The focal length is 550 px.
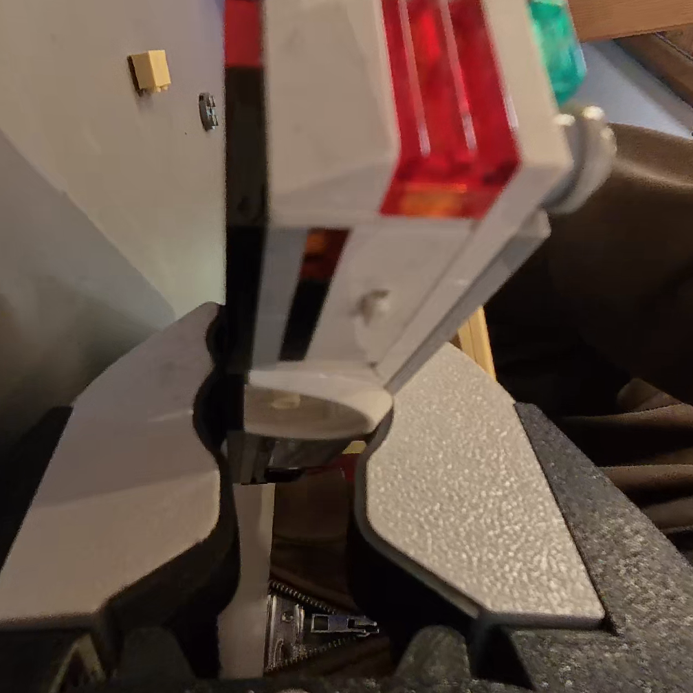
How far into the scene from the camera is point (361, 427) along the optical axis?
9.0 centimetres

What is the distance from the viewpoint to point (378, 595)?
74mm

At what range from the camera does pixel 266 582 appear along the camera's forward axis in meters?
0.292

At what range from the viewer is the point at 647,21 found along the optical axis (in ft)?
5.452

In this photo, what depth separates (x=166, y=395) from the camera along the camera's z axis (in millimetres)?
93

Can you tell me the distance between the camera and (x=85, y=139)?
0.425 feet

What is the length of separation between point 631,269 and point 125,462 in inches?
12.25

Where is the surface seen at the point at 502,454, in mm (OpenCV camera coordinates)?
(23, 16, 87)

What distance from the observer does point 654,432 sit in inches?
13.43

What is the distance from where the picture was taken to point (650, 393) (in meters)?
0.365

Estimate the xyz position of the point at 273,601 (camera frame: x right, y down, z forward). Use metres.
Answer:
(-0.040, 0.135, 0.290)

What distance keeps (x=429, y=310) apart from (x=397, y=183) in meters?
0.020

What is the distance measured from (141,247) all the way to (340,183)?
136 millimetres

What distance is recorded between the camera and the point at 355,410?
0.083 meters

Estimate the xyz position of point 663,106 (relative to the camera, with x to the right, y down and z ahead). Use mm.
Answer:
(2006, -1541, 3775)

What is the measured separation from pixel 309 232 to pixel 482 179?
1.3 centimetres
